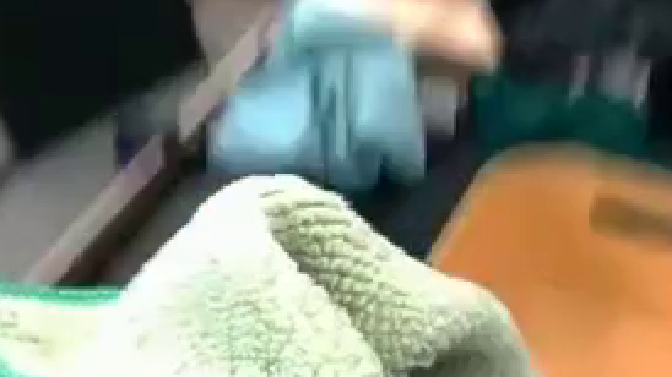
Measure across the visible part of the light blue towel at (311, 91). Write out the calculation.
True span ≈ 14.8 cm
Edge pixels: (245, 82), (417, 107)
Span in pixels = √((417 - 245)² + (107 - 82)²) = 174 px
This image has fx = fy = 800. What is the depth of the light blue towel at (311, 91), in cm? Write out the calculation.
Depth = focal length × true span / span in pixels = 800 × 14.8 / 174 = 68.0 cm
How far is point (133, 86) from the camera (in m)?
2.108
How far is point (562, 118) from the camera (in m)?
0.614
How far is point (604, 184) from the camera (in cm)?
48.9
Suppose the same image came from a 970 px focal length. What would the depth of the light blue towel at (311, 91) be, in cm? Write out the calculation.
Depth = focal length × true span / span in pixels = 970 × 14.8 / 174 = 82.5 cm
